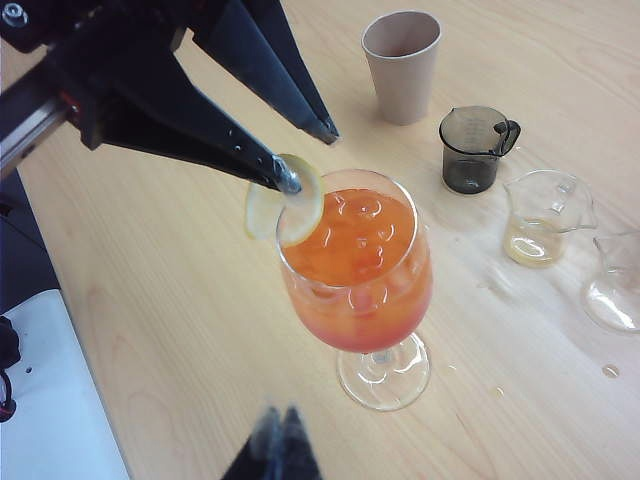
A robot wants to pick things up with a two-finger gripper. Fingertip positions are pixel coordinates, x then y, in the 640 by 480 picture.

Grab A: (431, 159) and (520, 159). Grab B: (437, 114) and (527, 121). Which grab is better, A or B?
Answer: A

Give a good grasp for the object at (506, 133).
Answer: [[427, 148], [526, 155]]

